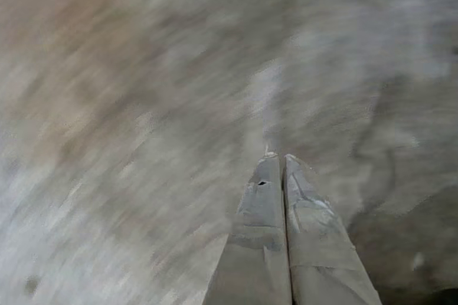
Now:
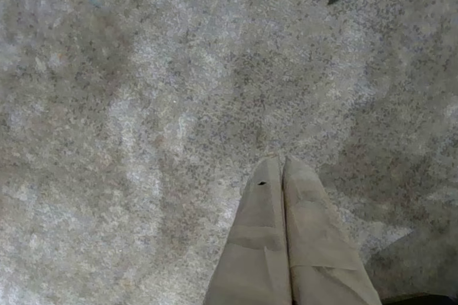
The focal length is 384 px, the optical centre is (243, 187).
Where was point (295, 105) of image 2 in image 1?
[312, 150]
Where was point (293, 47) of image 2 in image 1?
[312, 103]
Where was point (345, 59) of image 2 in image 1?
[353, 115]
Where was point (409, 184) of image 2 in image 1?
[408, 221]
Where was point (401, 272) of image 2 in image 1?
out of view
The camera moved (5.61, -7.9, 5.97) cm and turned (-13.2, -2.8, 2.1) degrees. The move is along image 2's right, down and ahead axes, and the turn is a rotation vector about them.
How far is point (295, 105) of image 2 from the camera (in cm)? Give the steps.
Match in image 1: (312, 150)
Lens distortion: small
With the camera's turn undone = (312, 150) rotated by (13.2, 2.8, -2.1) degrees = (333, 53)
Disparity in y = 53 - 105 = -52 px
Pixels from centre = 53 - 187 = -134 px
Depth = (focal length * move down - pixels from centre * move ahead) / disparity = (384 * (-7.9) - (-134) * 5.97) / (-52) = (-3033.6 - (-799.98)) / (-52) = -2233.62 / (-52) = 43.0 cm
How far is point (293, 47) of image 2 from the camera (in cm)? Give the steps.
Match in image 1: (312, 103)
Lens distortion: small
With the camera's turn undone = (312, 103) rotated by (13.2, 2.8, -2.1) degrees = (333, -1)
Disparity in y = -1 - 47 = -48 px
Pixels from centre = -1 - 187 = -188 px
Depth = (focal length * move down - pixels from centre * move ahead) / disparity = (384 * (-7.9) - (-188) * 5.97) / (-48) = (-3033.6 - (-1122.36)) / (-48) = -1911.24 / (-48) = 39.8 cm
